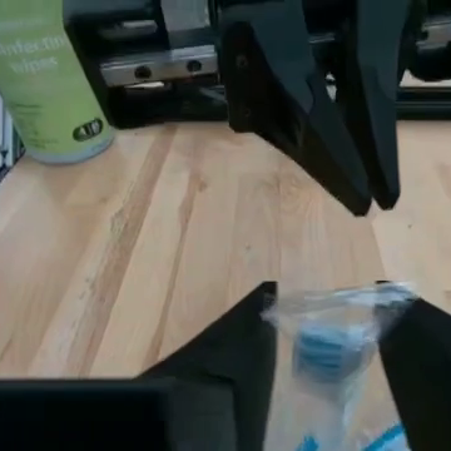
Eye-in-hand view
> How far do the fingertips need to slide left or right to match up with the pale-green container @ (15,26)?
Left: 27.0 cm
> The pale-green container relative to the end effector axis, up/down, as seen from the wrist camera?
Up: 10.1 cm
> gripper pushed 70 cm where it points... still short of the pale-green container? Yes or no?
No
